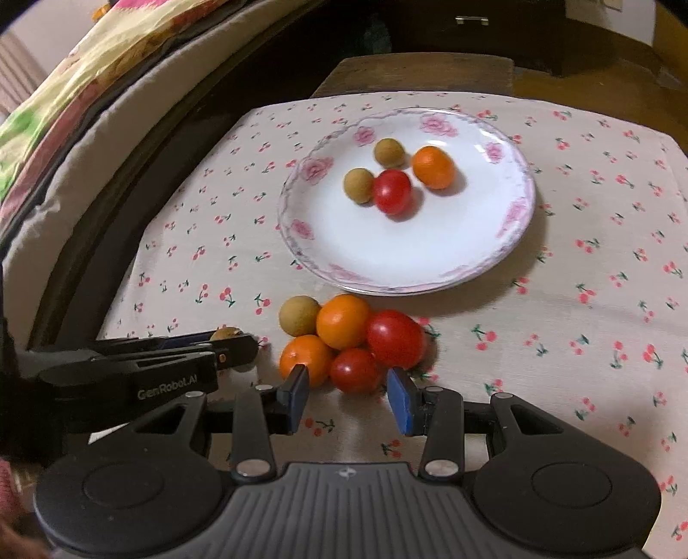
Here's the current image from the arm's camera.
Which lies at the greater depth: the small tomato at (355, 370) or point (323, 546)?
the small tomato at (355, 370)
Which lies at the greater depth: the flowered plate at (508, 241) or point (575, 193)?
point (575, 193)
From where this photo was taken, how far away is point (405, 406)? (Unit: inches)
4.0 inches
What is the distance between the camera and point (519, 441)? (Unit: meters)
0.061 meters
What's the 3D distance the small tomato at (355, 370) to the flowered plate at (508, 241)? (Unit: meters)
0.118 meters
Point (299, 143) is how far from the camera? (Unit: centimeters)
33.2 centimeters
